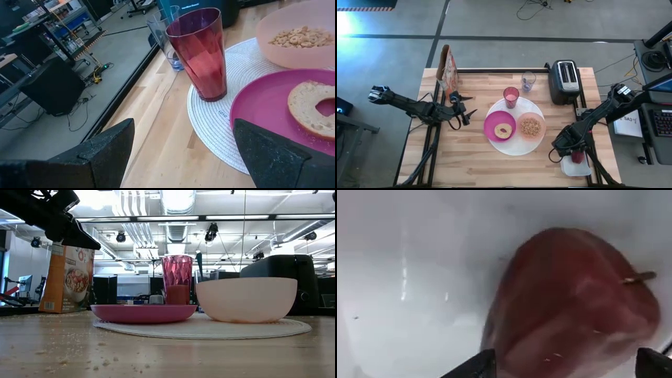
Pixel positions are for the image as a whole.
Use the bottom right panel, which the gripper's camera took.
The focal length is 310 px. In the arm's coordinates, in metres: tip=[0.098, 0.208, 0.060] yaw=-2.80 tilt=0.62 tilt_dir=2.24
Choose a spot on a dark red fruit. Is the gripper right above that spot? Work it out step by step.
Dark red fruit: pixel (569, 319)
Where the gripper would land: (566, 332)
Offset right in the picture: about 0.002 m
Offset up in the picture: about 0.005 m
Picture right, in the arm's axes = (cos(yaw), sin(yaw)) = (cos(-2.80), sin(-2.80)) = (-0.942, -0.335)
Picture up, in the arm's axes = (-sin(yaw), cos(yaw)) = (0.335, -0.942)
Move = offset right * picture right + offset up * picture up = 0.002 * (-0.942, -0.335) + 0.005 * (0.335, -0.942) = (0.000, -0.005) m
Goal = tip + move = (0.098, 0.208) + (0.000, -0.005) = (0.098, 0.203) m
Distance to move = sqrt(0.000^2 + (-0.005)^2) = 0.005 m
Lined up (within 0.02 m)? 0.005 < 0.02, so yes
